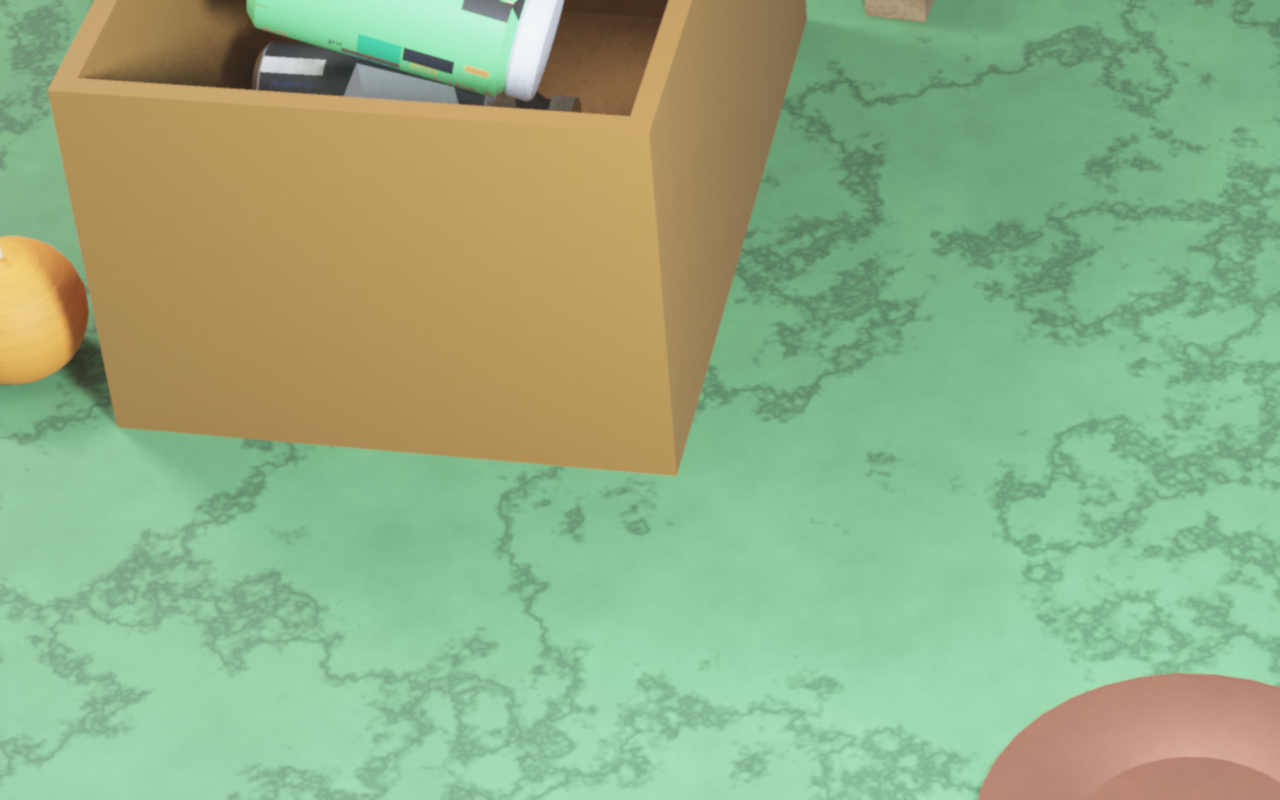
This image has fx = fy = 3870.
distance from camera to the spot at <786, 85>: 2.21 metres.
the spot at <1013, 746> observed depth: 1.80 metres.
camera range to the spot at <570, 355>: 1.93 metres.
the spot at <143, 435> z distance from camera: 2.03 metres.
